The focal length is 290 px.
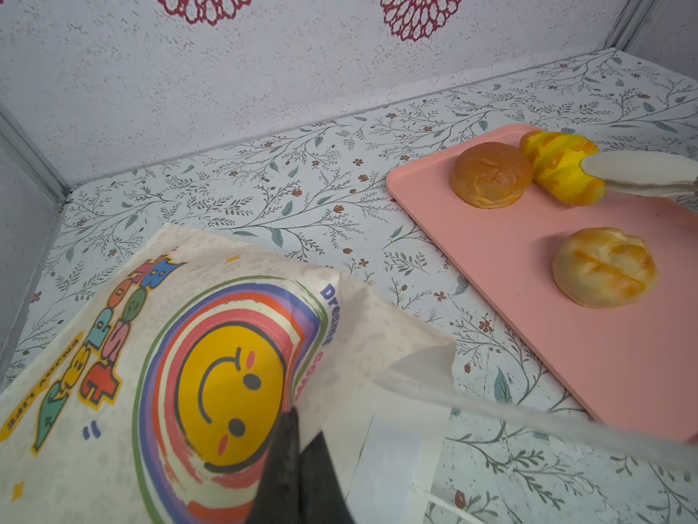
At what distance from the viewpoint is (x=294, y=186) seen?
45.9cm

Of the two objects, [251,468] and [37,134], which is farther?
[37,134]

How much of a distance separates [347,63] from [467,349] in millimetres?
507

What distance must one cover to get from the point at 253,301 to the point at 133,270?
13.4cm

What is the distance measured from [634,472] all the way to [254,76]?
0.642 meters

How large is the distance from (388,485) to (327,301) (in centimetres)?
19.1

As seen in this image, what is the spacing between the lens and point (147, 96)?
0.451 meters

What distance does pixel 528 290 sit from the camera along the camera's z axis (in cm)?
35.6

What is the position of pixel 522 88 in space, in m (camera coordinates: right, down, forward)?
(0.318, -0.305, 0.620)

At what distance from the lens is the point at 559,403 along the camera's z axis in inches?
11.52

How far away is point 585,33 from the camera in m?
0.718

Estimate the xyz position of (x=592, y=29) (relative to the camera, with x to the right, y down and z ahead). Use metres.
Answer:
(0.498, -0.455, 0.719)

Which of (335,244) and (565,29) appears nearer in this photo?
(335,244)

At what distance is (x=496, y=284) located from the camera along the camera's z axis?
359 mm

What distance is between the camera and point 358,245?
0.392 metres

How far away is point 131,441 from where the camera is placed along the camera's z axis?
0.378 feet

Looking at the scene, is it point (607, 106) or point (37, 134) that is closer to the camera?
point (37, 134)

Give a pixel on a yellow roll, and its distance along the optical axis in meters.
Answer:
(556, 163), 0.410 meters
